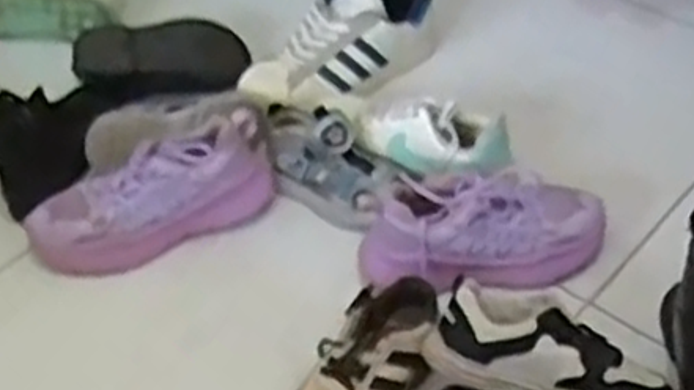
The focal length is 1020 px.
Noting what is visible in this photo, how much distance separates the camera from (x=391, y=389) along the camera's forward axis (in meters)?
0.921

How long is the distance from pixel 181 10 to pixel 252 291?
0.494 metres

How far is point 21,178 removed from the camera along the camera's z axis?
3.572ft

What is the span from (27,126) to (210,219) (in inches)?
8.63

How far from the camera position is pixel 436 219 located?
1.023 m

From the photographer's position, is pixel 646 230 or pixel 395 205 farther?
pixel 646 230

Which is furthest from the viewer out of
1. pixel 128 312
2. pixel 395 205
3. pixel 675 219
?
pixel 675 219

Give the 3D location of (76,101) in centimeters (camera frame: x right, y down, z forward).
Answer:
(-31.4, -10.9, 120.1)

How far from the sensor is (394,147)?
1.106 meters

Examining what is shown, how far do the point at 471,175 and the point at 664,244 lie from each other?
1.082 ft

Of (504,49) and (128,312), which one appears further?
(504,49)

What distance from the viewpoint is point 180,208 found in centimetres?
107.4

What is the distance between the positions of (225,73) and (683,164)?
25.02 inches

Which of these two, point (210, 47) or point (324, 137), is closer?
point (324, 137)

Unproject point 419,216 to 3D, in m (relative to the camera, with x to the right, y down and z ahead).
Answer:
(0.073, 0.021, 1.024)

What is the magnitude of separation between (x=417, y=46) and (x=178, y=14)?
350 millimetres

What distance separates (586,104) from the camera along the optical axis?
58.02 inches

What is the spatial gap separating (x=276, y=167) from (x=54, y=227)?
9.63 inches

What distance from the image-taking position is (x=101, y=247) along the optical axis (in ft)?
3.477

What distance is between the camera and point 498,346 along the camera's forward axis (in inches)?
34.38

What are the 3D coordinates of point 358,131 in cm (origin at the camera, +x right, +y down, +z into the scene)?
(1.2, -7.1, 113.9)

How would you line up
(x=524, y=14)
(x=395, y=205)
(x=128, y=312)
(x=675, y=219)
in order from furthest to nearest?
(x=524, y=14), (x=675, y=219), (x=128, y=312), (x=395, y=205)

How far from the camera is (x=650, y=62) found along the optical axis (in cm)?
141.5
